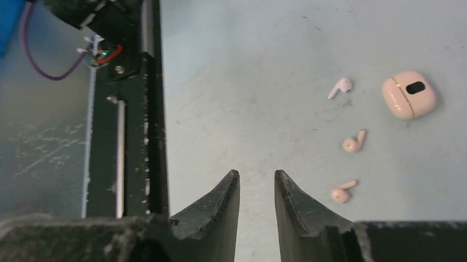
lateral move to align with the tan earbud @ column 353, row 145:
Right: 11.0 cm
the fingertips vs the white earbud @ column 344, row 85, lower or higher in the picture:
Lower
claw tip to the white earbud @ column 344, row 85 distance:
22.3 cm
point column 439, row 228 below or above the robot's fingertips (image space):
Below
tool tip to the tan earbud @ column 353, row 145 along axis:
10.4 cm
